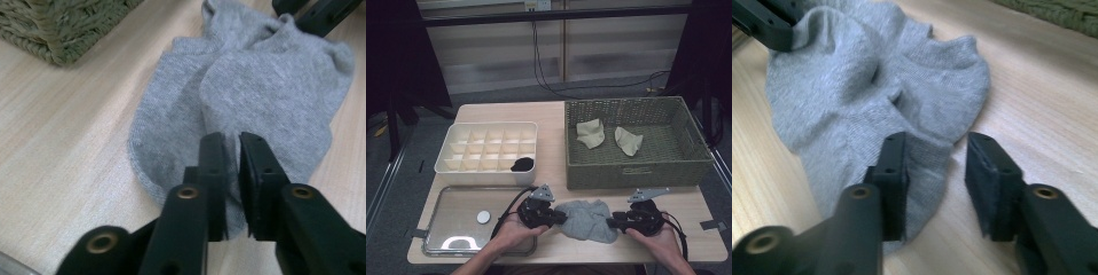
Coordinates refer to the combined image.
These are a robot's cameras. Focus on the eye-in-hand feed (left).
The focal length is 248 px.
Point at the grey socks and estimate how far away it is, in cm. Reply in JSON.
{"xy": [262, 86], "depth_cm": 12.0}
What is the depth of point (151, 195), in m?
0.097
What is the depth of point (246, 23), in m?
0.166
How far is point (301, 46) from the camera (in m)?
0.156
